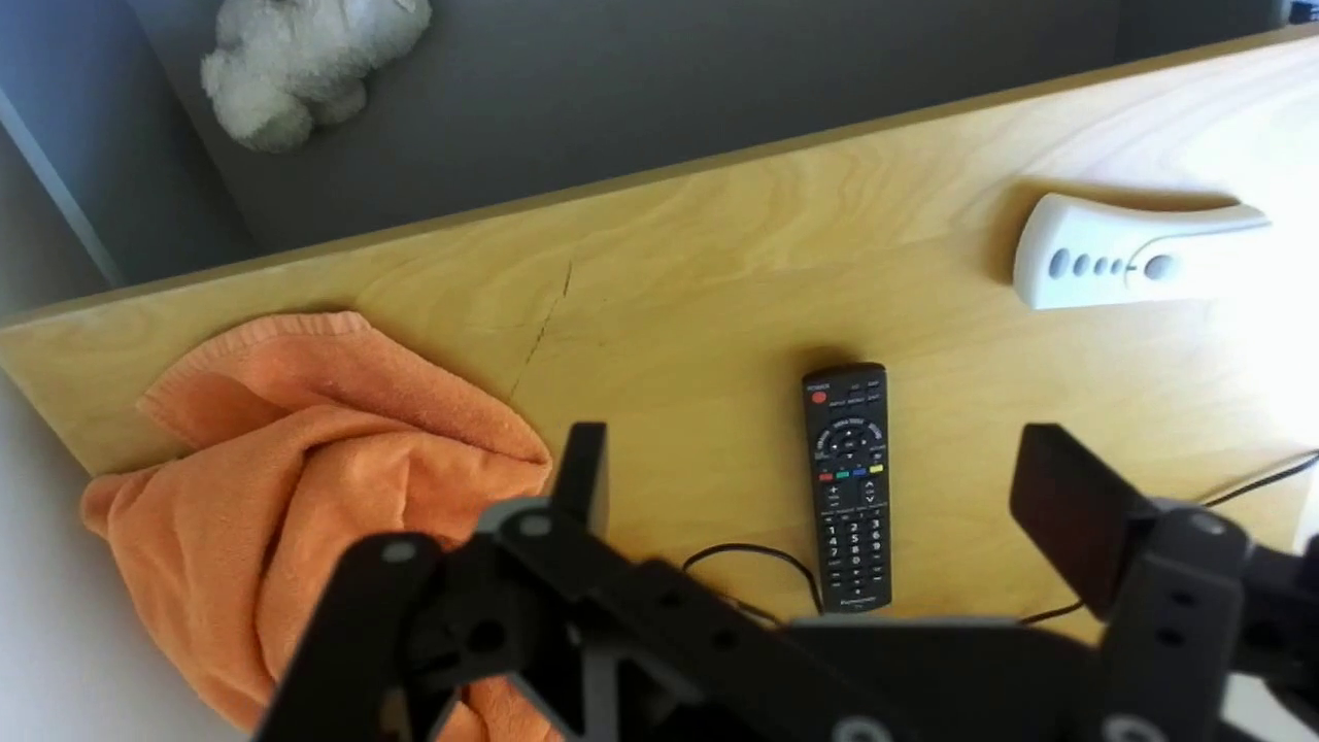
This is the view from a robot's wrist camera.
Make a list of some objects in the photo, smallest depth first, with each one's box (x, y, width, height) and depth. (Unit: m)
1. white remote control: [1014, 194, 257, 115], 0.394 m
2. orange towel: [82, 313, 474, 429], 0.417 m
3. black remote control: [803, 363, 89, 250], 0.451 m
4. white plush toy: [202, 0, 230, 153], 0.520 m

